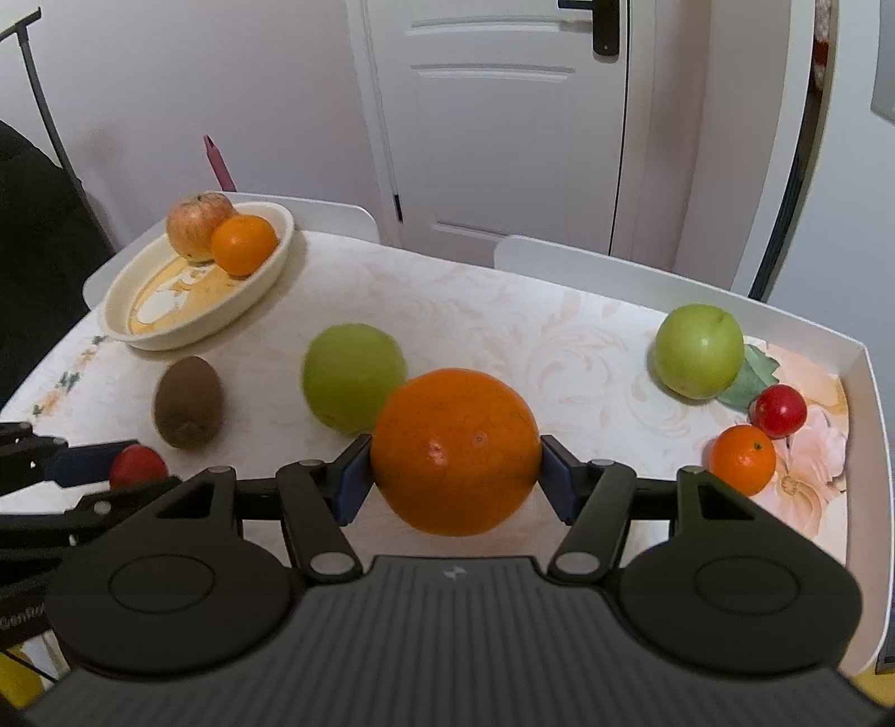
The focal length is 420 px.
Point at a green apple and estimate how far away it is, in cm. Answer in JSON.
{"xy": [697, 347], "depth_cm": 18.7}
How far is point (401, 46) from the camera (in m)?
1.00
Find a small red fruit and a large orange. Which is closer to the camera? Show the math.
Small red fruit: pixel (778, 412), depth ≈ 17.3 cm
Large orange: pixel (455, 455), depth ≈ 11.3 cm
Comparison: 11.3 < 17.3
Closer to the camera: large orange
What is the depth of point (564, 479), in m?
0.10
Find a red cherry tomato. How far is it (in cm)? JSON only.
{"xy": [138, 463], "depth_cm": 13.7}
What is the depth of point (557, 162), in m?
1.06
